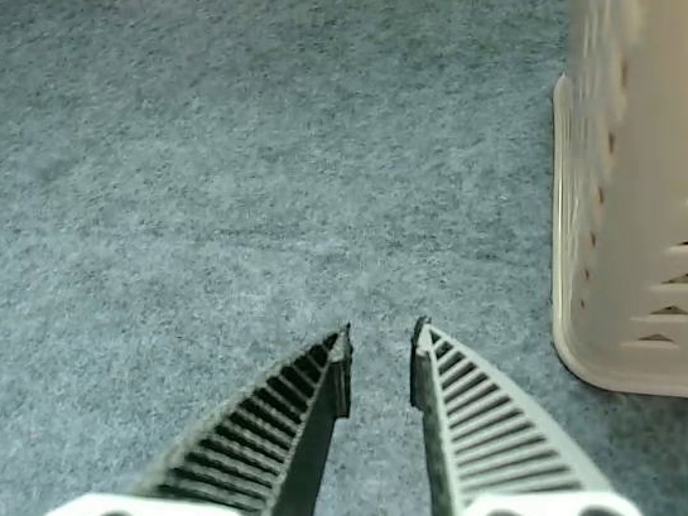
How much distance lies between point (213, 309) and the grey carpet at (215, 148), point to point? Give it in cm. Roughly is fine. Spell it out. nine centimetres
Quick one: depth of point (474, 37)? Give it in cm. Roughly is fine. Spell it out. twenty-seven centimetres
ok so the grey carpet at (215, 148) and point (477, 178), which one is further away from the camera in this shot the grey carpet at (215, 148)
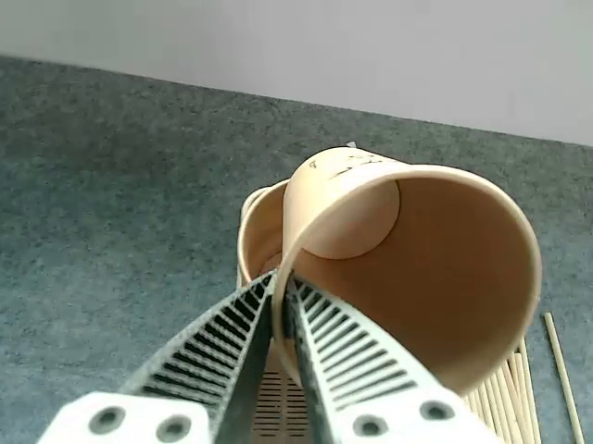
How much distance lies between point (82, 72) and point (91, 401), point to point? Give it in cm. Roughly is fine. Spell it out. forty-six centimetres
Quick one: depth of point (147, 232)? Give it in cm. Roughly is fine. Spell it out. thirty-eight centimetres
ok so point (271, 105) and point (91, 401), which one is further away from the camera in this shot point (271, 105)
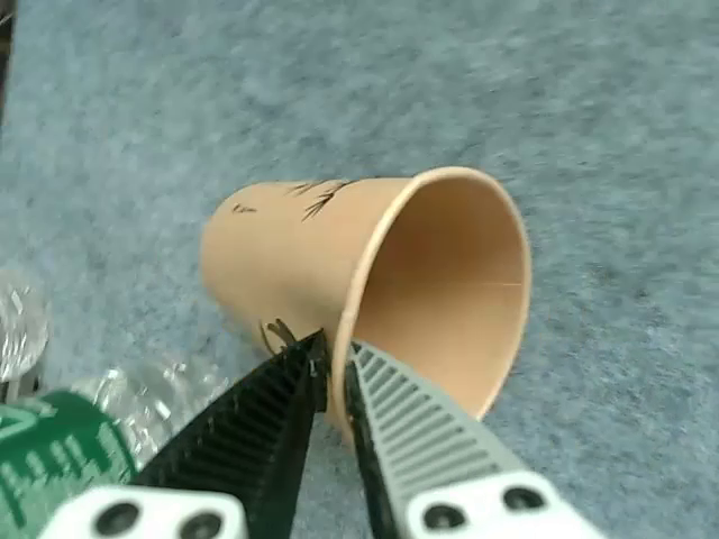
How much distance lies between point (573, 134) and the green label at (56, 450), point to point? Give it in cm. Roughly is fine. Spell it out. nineteen centimetres
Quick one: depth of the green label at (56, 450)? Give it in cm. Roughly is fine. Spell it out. sixteen centimetres
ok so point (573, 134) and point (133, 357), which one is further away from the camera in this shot point (133, 357)
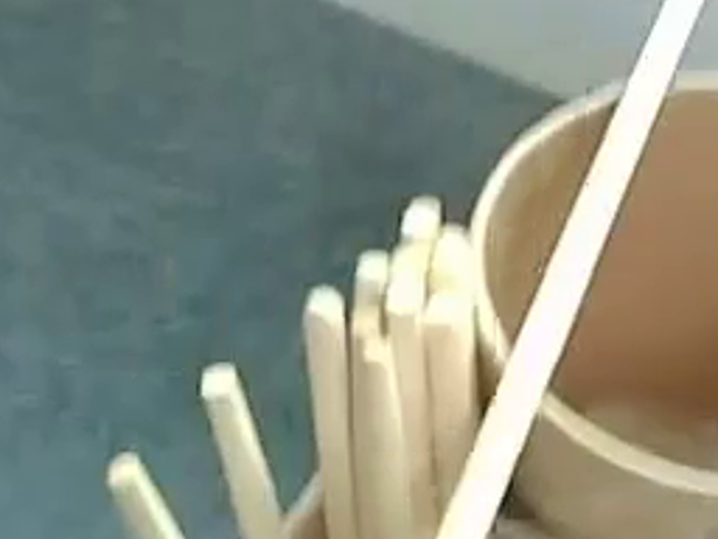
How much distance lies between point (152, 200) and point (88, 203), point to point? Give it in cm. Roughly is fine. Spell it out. two centimetres
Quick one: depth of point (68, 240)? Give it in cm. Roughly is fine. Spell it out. forty-two centimetres
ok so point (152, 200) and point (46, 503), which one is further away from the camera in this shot point (152, 200)
